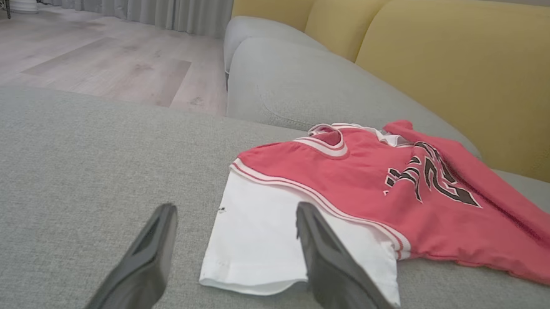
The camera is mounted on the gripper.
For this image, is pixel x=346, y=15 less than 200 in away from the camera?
yep
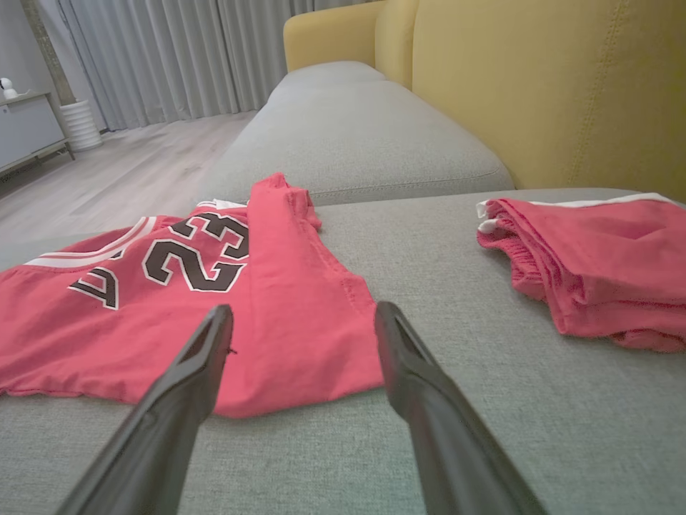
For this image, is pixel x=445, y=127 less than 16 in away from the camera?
nope
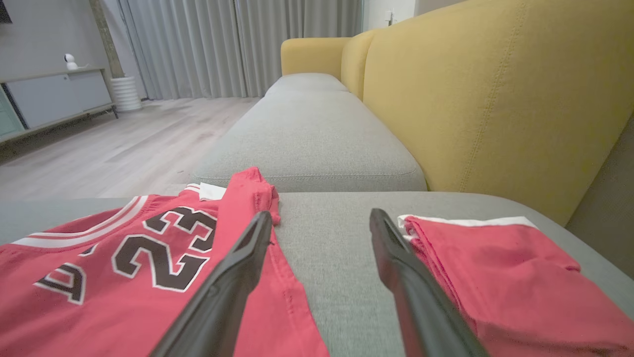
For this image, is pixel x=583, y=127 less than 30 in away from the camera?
yep
